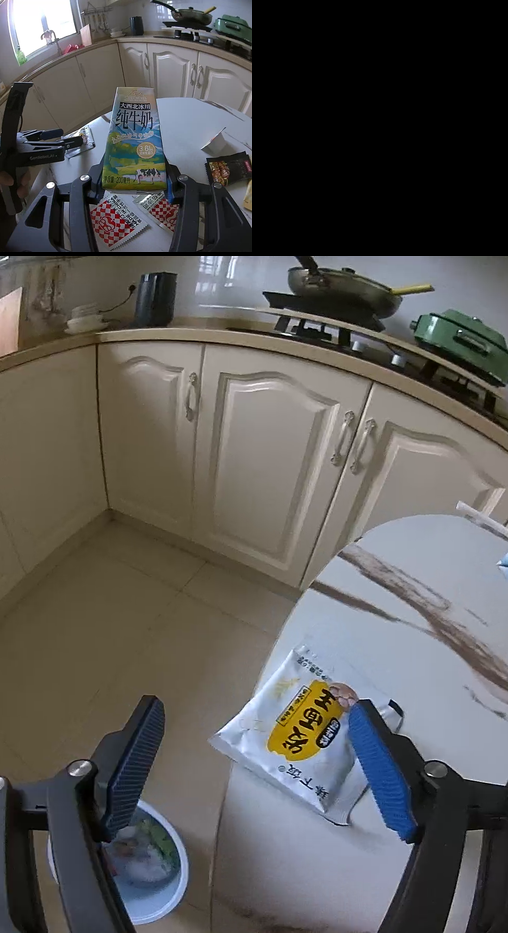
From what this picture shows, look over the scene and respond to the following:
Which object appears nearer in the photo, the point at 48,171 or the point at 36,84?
the point at 48,171

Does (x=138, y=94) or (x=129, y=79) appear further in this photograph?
(x=129, y=79)

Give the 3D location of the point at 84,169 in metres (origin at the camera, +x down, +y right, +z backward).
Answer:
(0.069, -0.068, -0.178)

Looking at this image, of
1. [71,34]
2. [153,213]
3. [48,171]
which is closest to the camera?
[153,213]

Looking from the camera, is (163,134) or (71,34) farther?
(71,34)

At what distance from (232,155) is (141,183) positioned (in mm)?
175

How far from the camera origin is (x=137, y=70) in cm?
101.4

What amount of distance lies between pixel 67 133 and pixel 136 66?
3.161ft

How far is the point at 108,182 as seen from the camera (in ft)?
0.26

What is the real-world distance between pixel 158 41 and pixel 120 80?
68.9cm

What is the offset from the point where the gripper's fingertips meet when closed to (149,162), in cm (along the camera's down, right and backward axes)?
(-0.8, 0.8, 4.2)

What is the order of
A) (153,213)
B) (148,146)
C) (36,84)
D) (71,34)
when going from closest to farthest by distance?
(148,146), (153,213), (36,84), (71,34)

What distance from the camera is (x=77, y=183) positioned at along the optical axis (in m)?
0.07

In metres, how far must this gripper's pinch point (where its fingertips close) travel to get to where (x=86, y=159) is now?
0.10

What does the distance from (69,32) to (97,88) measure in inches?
39.02

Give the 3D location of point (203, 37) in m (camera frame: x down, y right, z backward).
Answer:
(-0.686, 0.583, -0.583)

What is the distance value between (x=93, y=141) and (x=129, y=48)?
992 millimetres

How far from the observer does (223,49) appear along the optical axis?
1.248 ft

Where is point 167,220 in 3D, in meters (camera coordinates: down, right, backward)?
(0.114, 0.048, -0.105)

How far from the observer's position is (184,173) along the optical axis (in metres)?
0.14

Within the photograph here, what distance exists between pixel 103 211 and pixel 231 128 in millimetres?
270

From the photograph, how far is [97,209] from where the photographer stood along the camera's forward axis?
0.13m

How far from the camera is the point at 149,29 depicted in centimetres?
114.6

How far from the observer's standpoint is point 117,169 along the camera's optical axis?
0.278 ft

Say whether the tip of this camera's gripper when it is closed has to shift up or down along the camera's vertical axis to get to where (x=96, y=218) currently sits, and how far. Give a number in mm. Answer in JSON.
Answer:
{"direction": "down", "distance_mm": 86}

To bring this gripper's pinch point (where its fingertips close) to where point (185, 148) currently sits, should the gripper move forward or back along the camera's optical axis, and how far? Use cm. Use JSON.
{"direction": "forward", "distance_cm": 4.3}

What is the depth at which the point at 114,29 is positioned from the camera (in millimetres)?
1161
